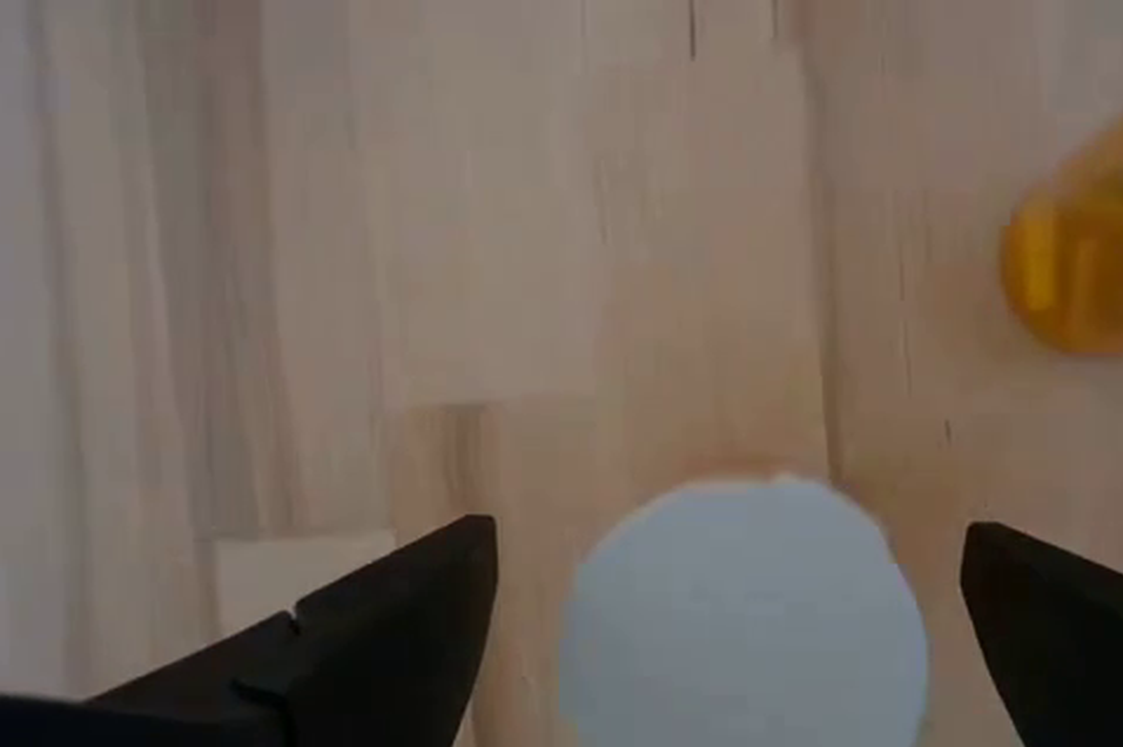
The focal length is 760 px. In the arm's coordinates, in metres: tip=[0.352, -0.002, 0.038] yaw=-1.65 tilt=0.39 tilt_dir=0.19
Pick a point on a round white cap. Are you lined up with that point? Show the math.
Round white cap: at (743, 682)
Spot straight below the gripper: (748, 562)
Gap right in the image ≈ 0.000 m
Gap up in the image ≈ -0.011 m
Image right, in the arm's axes = (cos(yaw), sin(yaw)) = (cos(-1.65), sin(-1.65)) = (-0.079, -0.997)
Image up, in the arm's axes = (-sin(yaw), cos(yaw)) = (0.997, -0.079)
Move = gap right × image right + gap up × image up = 0.000 × (-0.079, -0.997) + (-0.011) × (0.997, -0.079) = (-0.011, 0.001) m
New position = tip + move = (0.352, -0.002) + (-0.011, 0.001) = (0.341, -0.001) m
Length of the move = √((-0.011)² + 0.001²) = 0.011 m
Lined up (within 0.02 m)? 0.011 < 0.02, so yes
